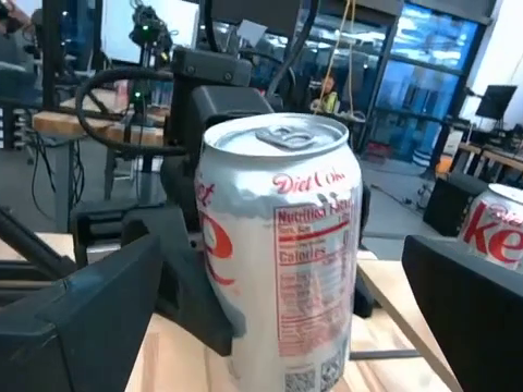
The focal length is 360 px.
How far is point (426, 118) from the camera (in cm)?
511.0
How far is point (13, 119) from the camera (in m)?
1.392
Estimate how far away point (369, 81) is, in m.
4.796
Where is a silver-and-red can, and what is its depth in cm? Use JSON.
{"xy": [278, 179], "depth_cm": 11.6}
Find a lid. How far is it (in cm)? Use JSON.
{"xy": [278, 134], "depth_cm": 13.5}
